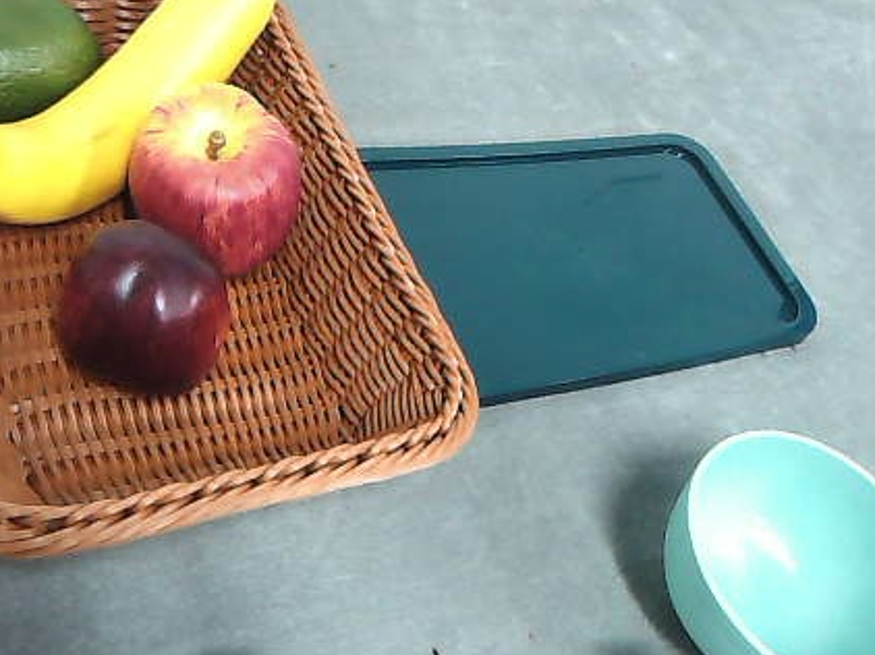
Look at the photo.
- Give your best guess for how wide the plum is.
- Roughly 2.3 inches.
- Which is at less depth: the wicker basket or the plum?
- The plum.
- Judging from the image, how far is the wicker basket at column 374, row 289 from the plum at column 146, row 305?
- Roughly 4.0 inches.
